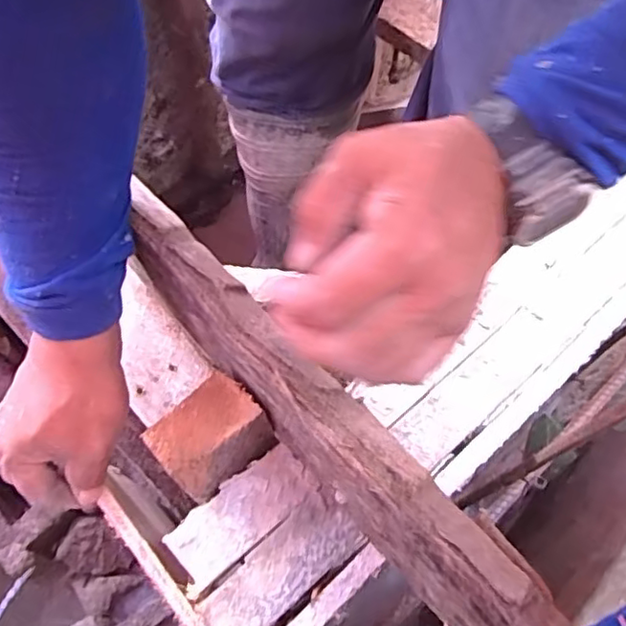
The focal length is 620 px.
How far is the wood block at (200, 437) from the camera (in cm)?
39.2
